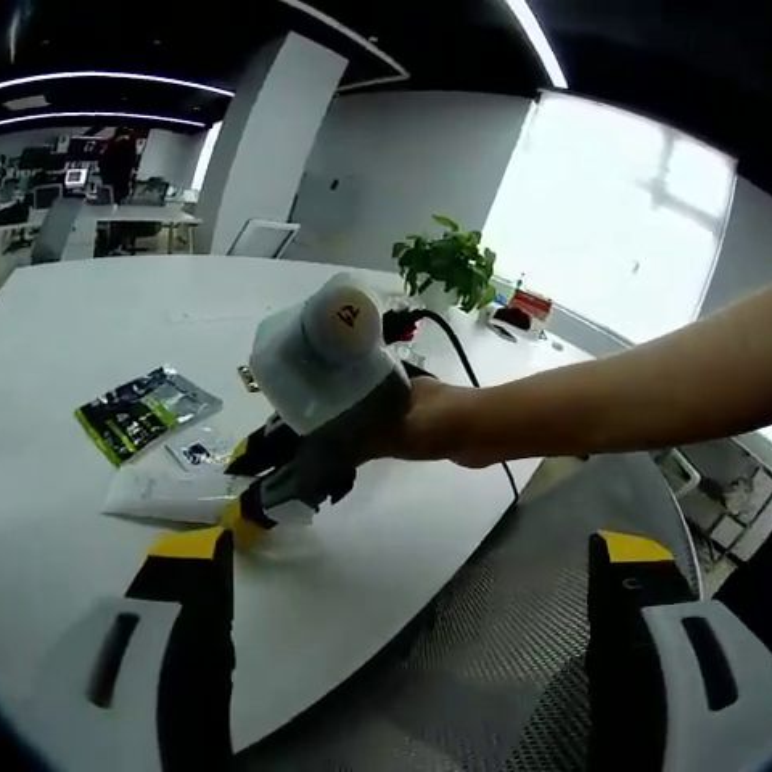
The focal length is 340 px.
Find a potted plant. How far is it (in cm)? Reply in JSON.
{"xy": [444, 269], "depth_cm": 106.5}
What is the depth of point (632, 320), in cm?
206.9
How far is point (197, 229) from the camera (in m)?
2.426
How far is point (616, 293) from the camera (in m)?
2.102
